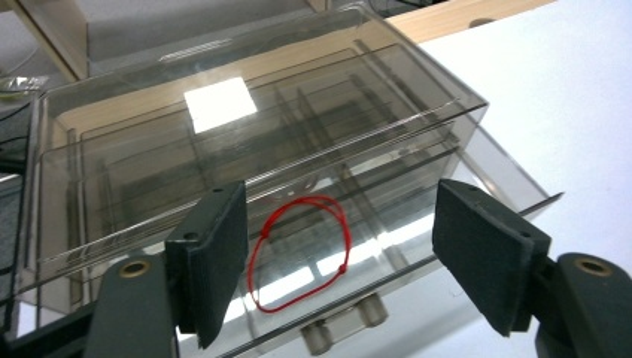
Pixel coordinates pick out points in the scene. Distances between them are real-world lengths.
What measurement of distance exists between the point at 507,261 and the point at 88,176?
0.23 m

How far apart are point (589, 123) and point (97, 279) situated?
0.41 m

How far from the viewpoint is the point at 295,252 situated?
23.8cm

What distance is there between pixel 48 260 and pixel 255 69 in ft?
0.55

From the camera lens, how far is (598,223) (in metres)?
0.25

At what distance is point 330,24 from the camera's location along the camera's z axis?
239 mm

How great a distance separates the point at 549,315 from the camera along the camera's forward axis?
6.6 centimetres

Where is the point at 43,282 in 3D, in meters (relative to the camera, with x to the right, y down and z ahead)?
(-0.120, 0.046, 0.142)

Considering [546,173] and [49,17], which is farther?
[49,17]

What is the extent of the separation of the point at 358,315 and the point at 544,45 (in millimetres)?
419

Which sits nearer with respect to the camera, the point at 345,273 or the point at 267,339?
the point at 267,339

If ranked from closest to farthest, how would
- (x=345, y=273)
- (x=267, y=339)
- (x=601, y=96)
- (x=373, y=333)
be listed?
(x=267, y=339)
(x=373, y=333)
(x=345, y=273)
(x=601, y=96)

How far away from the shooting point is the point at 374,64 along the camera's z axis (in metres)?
0.24

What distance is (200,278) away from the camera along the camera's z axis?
0.224 feet

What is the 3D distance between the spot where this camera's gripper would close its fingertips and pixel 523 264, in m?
0.06

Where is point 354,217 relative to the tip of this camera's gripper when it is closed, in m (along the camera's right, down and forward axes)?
(0.020, 0.022, 0.137)

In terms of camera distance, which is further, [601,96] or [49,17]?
[49,17]

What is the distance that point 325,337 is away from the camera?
12.8 cm

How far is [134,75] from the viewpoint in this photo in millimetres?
213

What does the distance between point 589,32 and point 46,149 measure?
565 mm

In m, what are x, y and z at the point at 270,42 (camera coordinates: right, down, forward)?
(-0.033, -0.098, 0.231)

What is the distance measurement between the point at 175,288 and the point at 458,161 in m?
0.19

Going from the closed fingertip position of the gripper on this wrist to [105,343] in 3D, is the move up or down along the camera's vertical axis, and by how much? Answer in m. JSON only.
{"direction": "down", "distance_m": 0.017}

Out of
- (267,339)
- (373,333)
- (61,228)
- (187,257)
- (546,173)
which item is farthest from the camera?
(546,173)

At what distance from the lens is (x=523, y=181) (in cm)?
15.6

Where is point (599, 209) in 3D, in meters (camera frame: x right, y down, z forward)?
(0.224, 0.024, 0.254)

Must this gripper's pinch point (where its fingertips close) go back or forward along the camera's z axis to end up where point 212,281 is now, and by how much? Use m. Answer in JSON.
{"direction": "back", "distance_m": 0.042}
